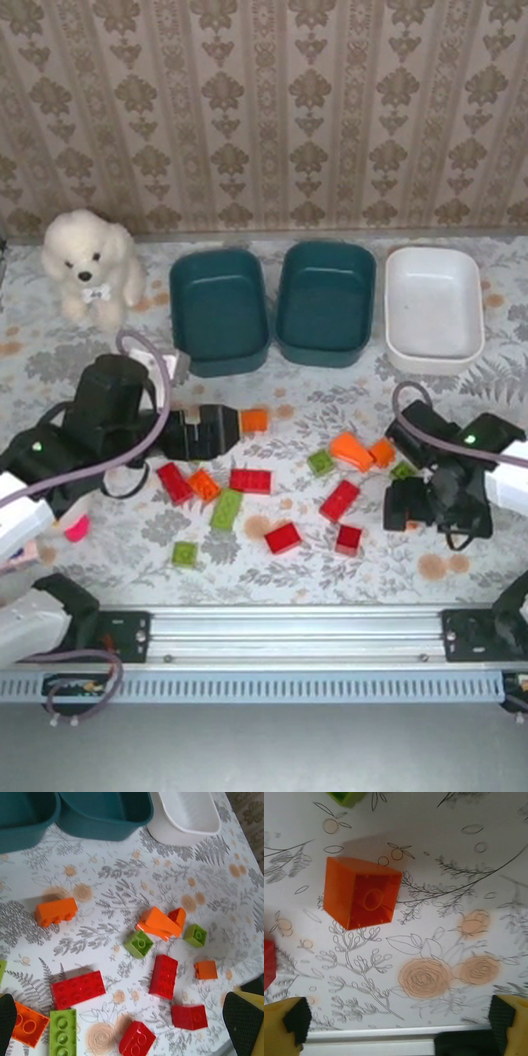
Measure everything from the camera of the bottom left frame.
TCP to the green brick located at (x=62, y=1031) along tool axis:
101 mm.
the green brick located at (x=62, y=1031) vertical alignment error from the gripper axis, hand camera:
151 mm down.
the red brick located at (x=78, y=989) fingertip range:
180 mm.
